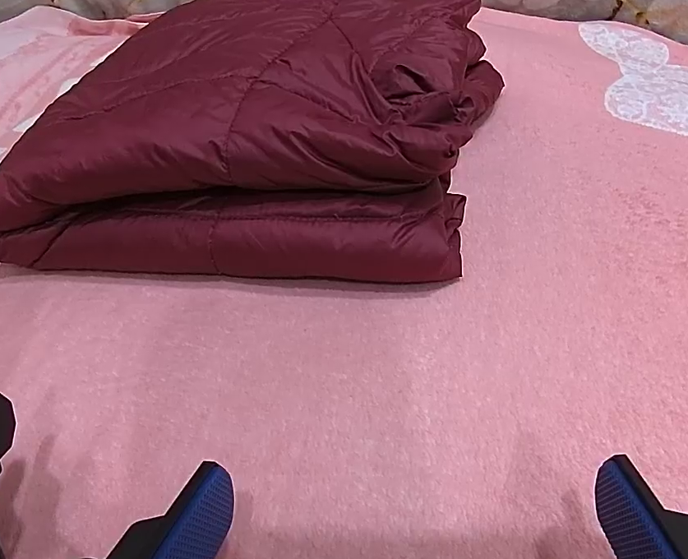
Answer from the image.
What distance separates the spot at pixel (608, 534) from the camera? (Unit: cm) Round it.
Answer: 9 cm
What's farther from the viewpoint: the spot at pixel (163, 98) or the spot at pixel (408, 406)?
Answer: the spot at pixel (163, 98)
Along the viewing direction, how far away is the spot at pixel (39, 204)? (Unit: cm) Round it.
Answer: 21 cm
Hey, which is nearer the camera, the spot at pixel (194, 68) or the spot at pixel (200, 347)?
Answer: the spot at pixel (200, 347)
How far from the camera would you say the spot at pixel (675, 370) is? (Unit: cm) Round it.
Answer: 15 cm
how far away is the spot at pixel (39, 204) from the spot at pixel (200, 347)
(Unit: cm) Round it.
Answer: 11 cm
